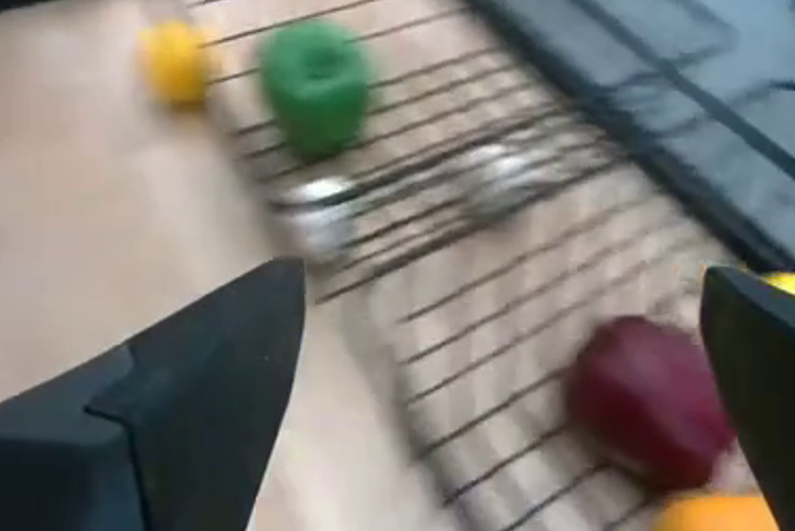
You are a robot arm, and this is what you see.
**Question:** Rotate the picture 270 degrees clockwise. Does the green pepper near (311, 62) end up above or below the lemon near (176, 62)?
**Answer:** above

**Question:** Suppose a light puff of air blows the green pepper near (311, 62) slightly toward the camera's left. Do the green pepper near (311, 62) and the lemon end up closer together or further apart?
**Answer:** closer together

